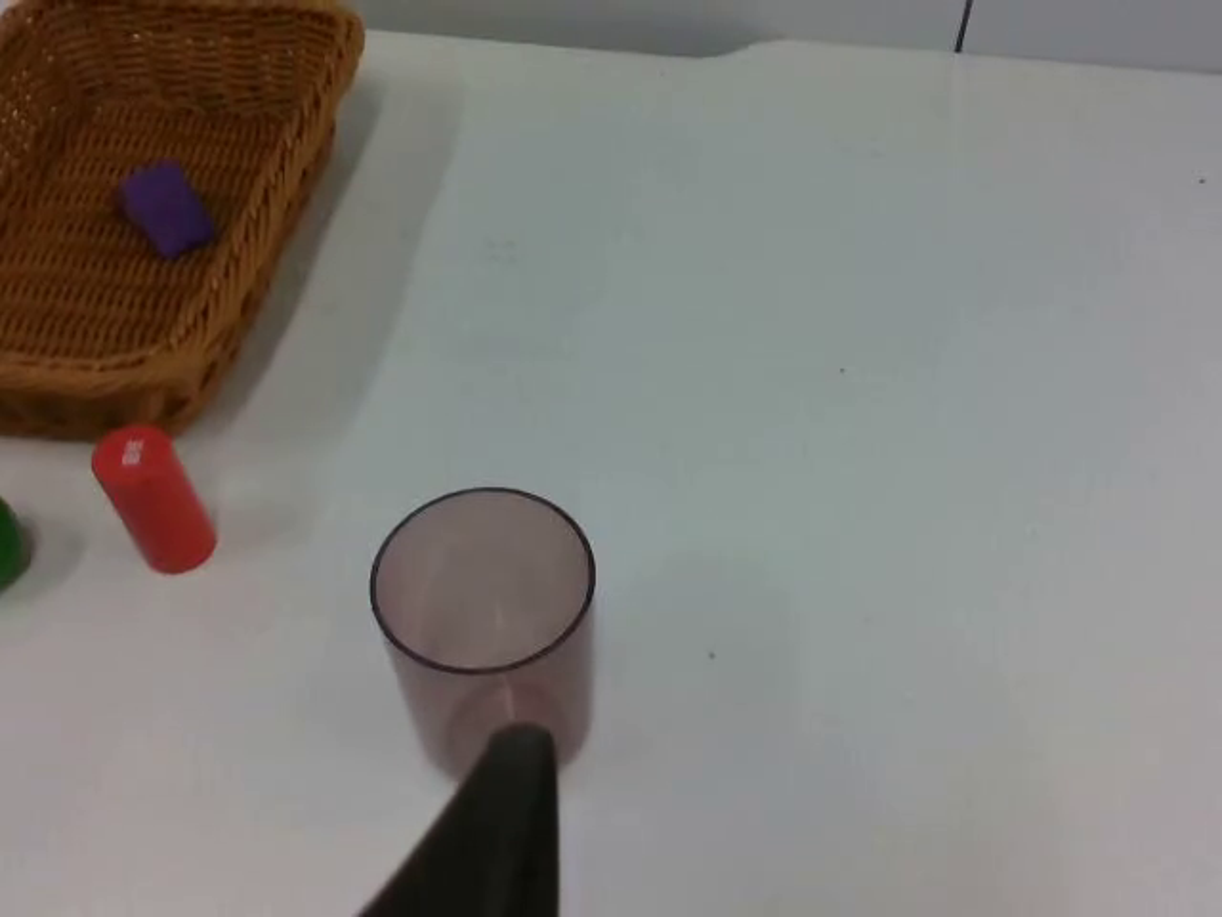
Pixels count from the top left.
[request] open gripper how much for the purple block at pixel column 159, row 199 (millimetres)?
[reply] 32 millimetres.
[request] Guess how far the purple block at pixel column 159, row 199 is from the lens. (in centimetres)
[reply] 57.4 centimetres.
